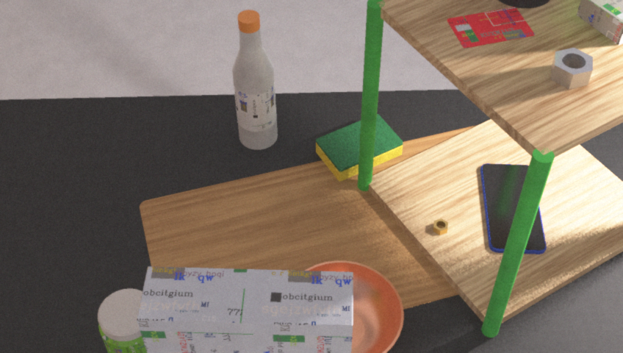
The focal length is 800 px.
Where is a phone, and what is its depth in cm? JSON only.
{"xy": [504, 205], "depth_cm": 113.0}
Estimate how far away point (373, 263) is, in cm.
109.4
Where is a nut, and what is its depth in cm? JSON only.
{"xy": [442, 223], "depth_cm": 111.4}
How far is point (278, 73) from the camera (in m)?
2.444
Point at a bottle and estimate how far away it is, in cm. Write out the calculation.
Position in the image: (254, 86)
Edges: (233, 81), (273, 78)
Size in the image = √((273 − 233)² + (81 − 78)²) = 40 px
True size ≈ 5.7 cm
Depth = focal length × true size / size in the image = 800 × 5.7 / 40 = 114.0 cm
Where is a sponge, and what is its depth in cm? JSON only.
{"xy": [346, 148], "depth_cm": 119.9}
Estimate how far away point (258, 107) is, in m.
1.170
